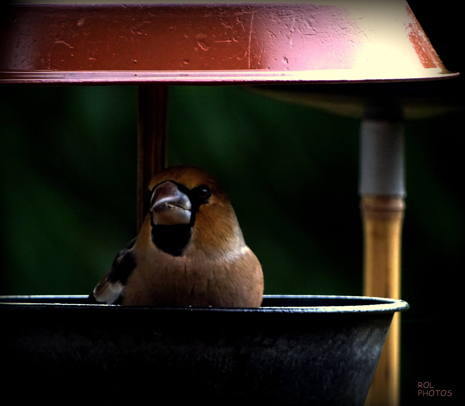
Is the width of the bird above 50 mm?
yes
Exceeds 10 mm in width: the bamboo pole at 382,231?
yes
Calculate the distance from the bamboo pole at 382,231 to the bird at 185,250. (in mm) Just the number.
143
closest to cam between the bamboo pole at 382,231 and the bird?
bird
